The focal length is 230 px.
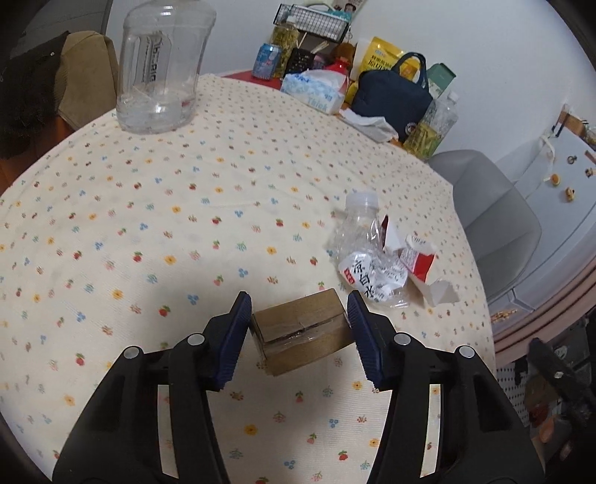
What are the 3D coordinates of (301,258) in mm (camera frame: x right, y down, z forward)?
(3, 17, 191)

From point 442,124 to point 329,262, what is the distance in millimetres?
538

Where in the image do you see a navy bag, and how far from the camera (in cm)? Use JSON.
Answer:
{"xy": [391, 101], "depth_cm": 51.9}

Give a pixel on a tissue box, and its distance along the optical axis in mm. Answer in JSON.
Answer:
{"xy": [313, 91], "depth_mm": 437}

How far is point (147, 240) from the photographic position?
0.482ft

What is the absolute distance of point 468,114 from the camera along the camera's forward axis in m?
0.704

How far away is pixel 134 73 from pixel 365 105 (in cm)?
57.5

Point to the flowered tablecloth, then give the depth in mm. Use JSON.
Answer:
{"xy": [186, 223], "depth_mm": 170}

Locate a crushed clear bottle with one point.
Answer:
(367, 261)

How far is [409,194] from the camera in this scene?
363 millimetres

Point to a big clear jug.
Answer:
(160, 71)

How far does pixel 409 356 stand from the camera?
64 millimetres

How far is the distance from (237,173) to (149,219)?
0.349 ft

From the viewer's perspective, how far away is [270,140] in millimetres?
300

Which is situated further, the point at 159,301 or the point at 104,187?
the point at 104,187

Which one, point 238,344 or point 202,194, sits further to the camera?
point 202,194

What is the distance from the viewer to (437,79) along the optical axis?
605 mm

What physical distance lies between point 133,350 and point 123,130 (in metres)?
0.290

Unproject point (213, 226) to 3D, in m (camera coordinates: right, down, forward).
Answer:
(-0.069, -0.010, 0.179)

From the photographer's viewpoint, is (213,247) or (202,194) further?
(202,194)

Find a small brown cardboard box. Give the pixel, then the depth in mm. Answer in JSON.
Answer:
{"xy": [302, 331], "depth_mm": 104}

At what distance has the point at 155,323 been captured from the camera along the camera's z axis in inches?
4.56

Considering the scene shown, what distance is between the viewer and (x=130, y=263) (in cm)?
13.1
